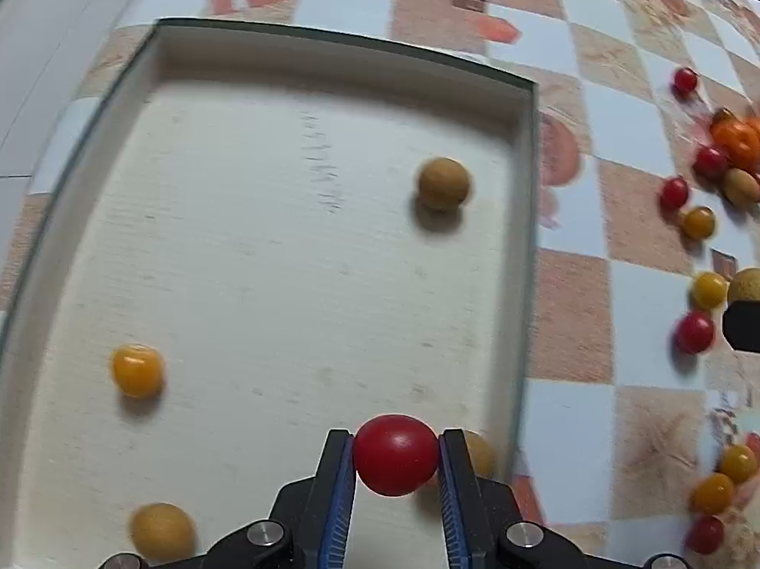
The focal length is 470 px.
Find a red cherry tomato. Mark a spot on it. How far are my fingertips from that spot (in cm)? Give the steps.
Where the fingertips would meet: at (395, 444), depth ≈ 13.1 cm
Red cherry tomato: at (396, 464), depth ≈ 10.4 cm
Forward = object depth − fingertip depth = 10.4 − 13.1 = -2.7 cm
Right of the fingertips ≈ 0.0 cm
Down from the fingertips ≈ -0.3 cm
Distance = √(forward² + right² + down²) = √((-2.7)² + 0.0² + (-0.3)²) = 2.7 cm
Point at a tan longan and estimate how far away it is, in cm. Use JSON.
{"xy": [444, 183], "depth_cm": 19.8}
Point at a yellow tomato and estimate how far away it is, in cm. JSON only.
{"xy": [137, 370], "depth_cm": 16.0}
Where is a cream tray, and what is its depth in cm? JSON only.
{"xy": [269, 67], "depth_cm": 22.5}
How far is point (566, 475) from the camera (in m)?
0.20
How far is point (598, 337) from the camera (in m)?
0.21
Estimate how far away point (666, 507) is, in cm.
19.5
